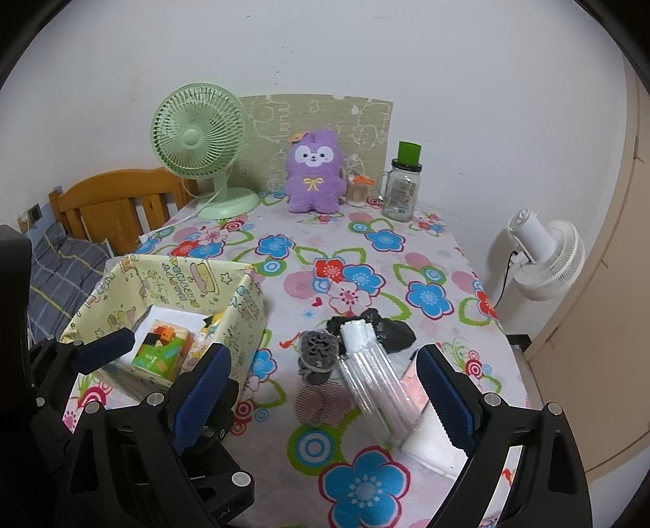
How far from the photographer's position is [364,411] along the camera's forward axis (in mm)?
215

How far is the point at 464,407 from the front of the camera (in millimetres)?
66

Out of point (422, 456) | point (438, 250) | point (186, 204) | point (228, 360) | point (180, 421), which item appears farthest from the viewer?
point (186, 204)

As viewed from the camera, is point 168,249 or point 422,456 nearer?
point 422,456

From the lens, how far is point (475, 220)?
0.689 m

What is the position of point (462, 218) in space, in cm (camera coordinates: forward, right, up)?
(69.3, 44.6, 19.1)

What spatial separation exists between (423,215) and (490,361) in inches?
17.41

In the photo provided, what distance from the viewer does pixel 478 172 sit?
59.1cm

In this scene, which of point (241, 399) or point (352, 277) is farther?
point (352, 277)

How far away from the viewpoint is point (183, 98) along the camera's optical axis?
335mm

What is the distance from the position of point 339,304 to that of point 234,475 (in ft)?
0.976

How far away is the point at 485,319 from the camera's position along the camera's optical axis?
0.335m

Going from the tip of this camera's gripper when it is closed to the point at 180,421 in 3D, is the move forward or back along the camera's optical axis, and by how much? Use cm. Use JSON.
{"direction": "back", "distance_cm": 6.8}

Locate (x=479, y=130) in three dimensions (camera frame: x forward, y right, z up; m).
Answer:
(0.513, 0.443, 0.417)

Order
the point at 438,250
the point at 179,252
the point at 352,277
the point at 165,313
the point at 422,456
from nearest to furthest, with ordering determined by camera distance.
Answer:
the point at 422,456 → the point at 165,313 → the point at 352,277 → the point at 179,252 → the point at 438,250

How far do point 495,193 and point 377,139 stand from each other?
41.7cm

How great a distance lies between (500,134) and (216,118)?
74.3cm

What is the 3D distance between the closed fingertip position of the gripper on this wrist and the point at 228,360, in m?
0.050

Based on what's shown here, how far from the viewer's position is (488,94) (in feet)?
1.428

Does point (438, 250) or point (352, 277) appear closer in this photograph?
point (352, 277)

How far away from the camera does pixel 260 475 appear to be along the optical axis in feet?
0.567

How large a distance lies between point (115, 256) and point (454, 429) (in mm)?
1183

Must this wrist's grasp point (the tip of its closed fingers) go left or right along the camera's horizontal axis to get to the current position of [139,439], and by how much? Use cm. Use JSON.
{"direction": "left", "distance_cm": 5.4}

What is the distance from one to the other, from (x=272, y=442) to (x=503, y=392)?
28.3cm

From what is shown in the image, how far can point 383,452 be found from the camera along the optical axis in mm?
195

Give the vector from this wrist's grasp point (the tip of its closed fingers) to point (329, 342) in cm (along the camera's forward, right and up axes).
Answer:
(11.3, 0.5, -2.7)

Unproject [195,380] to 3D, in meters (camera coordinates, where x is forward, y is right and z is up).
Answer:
(0.079, -0.047, -0.038)
